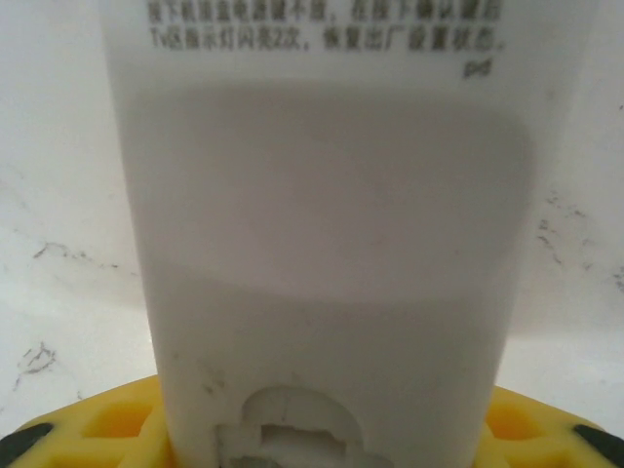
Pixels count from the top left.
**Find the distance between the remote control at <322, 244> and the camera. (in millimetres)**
49 millimetres

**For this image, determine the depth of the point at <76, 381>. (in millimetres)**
118 millimetres

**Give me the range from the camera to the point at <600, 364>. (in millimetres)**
106 millimetres

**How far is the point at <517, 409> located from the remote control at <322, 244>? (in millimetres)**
49 millimetres

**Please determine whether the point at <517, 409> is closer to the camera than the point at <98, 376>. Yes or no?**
yes

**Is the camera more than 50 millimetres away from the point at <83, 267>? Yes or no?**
yes

